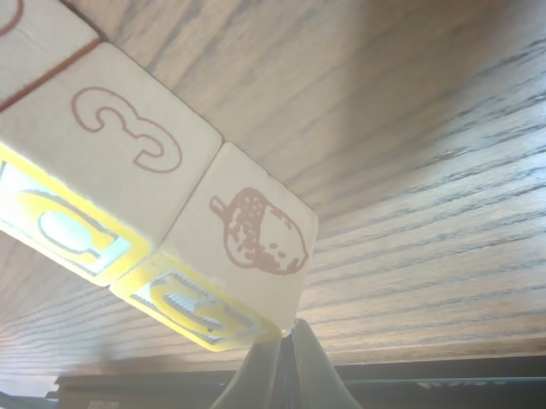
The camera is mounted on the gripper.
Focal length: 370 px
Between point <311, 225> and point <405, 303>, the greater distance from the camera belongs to point <405, 303>.
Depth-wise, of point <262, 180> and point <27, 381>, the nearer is point <262, 180>.
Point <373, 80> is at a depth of 64 millimeters.
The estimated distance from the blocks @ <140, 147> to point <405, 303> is 85 millimeters.
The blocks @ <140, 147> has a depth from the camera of 69 millimeters.
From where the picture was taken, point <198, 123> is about 79 millimeters away.
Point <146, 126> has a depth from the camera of 72 millimeters.
